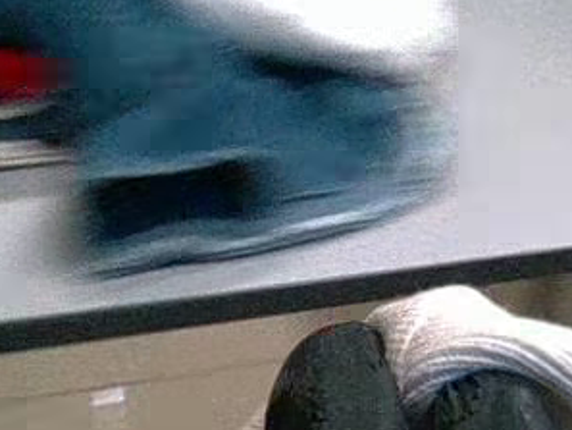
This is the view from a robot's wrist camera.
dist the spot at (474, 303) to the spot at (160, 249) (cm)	24
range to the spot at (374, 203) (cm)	38
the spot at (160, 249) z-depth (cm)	32
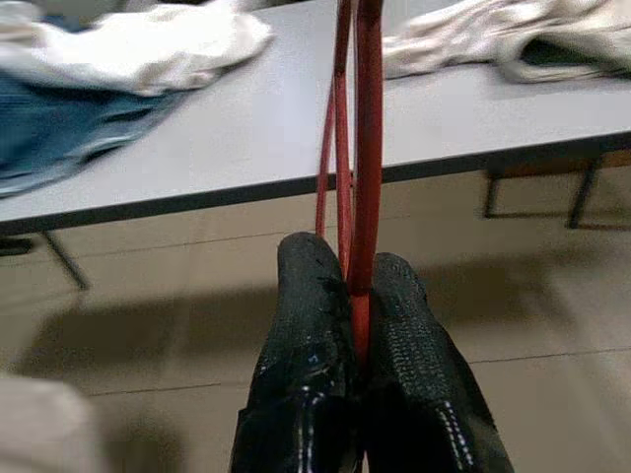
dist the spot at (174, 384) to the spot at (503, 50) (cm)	92
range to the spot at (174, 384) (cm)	92
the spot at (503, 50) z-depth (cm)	33
